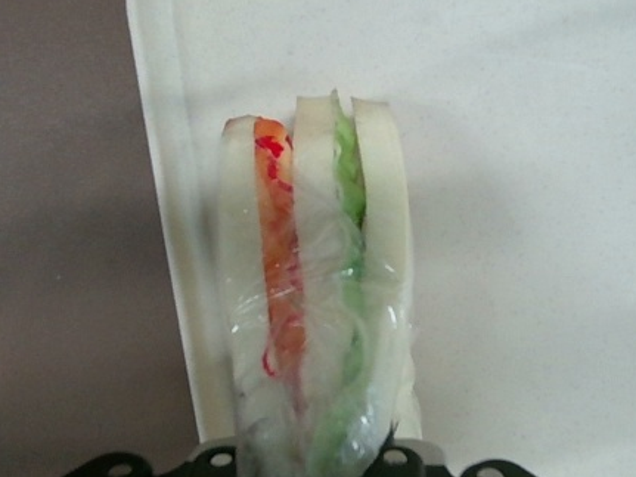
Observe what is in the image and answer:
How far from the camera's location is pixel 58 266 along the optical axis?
0.730 feet

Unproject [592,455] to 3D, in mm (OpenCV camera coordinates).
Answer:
(100, 79, 200)

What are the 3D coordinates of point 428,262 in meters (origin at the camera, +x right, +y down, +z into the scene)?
(0.038, 0.008, 0.196)

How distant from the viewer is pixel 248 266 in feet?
0.49

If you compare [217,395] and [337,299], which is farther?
[217,395]

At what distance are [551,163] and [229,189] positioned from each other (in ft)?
0.34

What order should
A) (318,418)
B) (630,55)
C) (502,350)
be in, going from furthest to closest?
(502,350)
(630,55)
(318,418)

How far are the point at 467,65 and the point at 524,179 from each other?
1.65 inches

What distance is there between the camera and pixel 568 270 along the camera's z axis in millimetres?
188

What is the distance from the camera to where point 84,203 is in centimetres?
21.6

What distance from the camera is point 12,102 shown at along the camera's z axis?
0.21m

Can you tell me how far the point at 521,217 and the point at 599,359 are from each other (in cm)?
5.9

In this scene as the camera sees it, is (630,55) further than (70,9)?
No

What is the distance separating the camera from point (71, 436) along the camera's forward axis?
0.775 ft

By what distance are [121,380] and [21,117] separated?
103 millimetres

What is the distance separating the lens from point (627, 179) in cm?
17.9

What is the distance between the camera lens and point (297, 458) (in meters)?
0.12

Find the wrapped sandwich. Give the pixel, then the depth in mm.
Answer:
(318, 299), 140 mm
